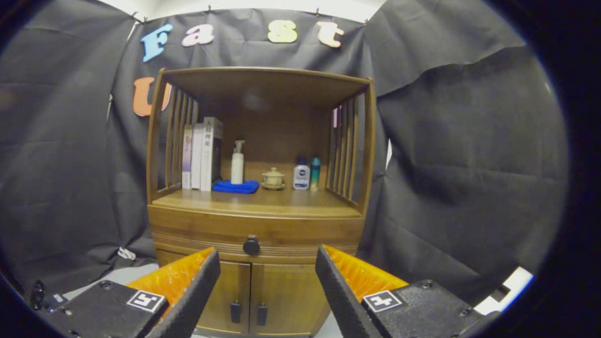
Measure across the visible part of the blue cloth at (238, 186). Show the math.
Actual size ≈ 15.3 cm
Edge pixels: (213, 186), (258, 187)
Size in pixels = sqrt((258 - 213)^2 + (187 - 186)^2) = 45 px
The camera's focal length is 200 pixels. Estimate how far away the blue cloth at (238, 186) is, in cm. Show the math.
Depth = focal length * actual size / size in pixels = 200 * 15.3 / 45 = 68.0 cm
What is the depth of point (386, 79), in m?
0.93
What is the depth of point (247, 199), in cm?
59.1
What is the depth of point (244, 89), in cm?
59.9
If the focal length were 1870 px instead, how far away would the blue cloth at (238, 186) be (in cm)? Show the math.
Depth = focal length * actual size / size in pixels = 1870 * 15.3 / 45 = 635.8 cm
